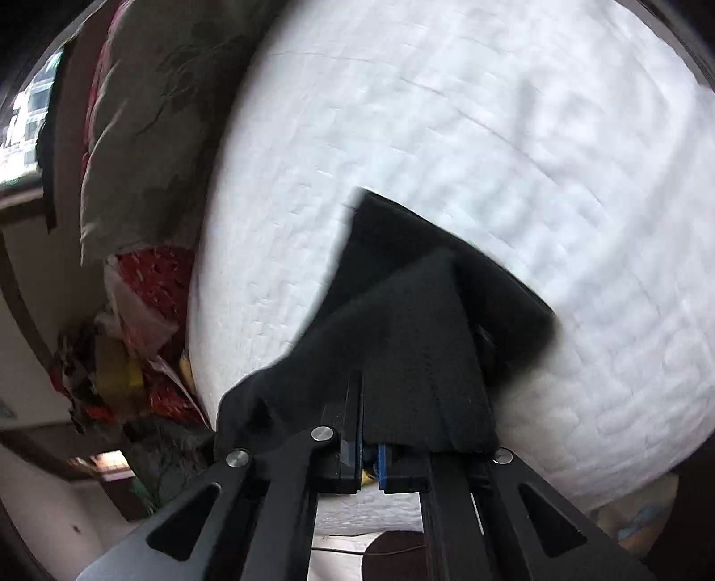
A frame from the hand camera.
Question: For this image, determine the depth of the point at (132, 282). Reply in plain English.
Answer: In this image, the depth of the point at (132, 282) is roughly 52.5cm.

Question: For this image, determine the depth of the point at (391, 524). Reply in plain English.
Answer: In this image, the depth of the point at (391, 524) is roughly 20.7cm.

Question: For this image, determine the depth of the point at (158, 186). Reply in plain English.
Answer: In this image, the depth of the point at (158, 186) is roughly 32.0cm.

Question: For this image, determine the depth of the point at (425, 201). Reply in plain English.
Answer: In this image, the depth of the point at (425, 201) is roughly 12.3cm.

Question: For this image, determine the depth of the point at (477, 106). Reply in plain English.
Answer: In this image, the depth of the point at (477, 106) is roughly 9.4cm.

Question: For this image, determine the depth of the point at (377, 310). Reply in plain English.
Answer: In this image, the depth of the point at (377, 310) is roughly 12.8cm.

